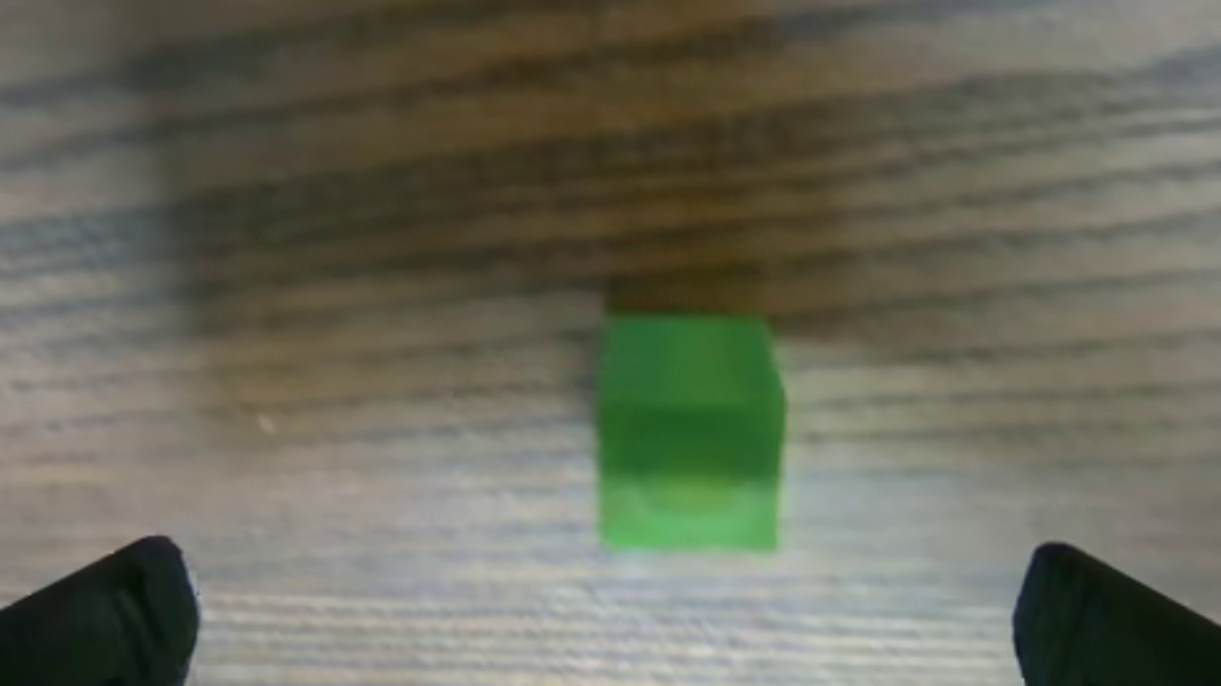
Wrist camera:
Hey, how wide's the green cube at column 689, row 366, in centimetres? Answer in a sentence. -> The real width of the green cube at column 689, row 366 is roughly 2.4 centimetres.
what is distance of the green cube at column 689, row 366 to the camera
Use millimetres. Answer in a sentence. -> From the lens, the green cube at column 689, row 366 is about 120 millimetres away.
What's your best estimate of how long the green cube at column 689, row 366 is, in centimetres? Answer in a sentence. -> The object referred to as the green cube at column 689, row 366 is roughly 3.5 centimetres long.
